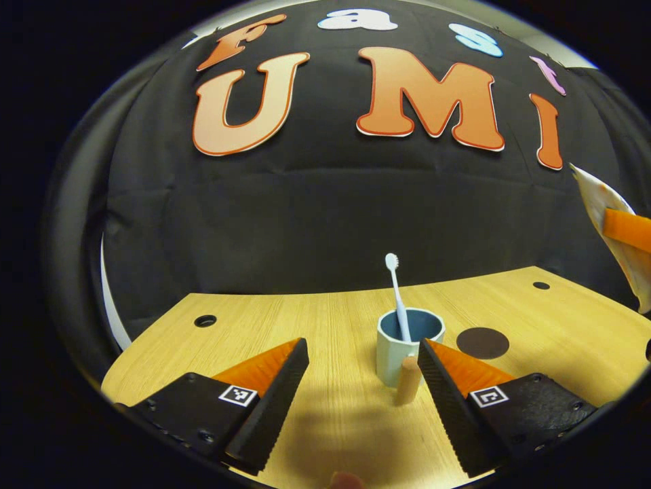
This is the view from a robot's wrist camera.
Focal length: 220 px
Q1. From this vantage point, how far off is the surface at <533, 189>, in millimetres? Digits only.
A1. 396

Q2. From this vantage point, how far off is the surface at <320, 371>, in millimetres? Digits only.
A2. 274

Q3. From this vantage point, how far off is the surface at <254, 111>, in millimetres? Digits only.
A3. 378

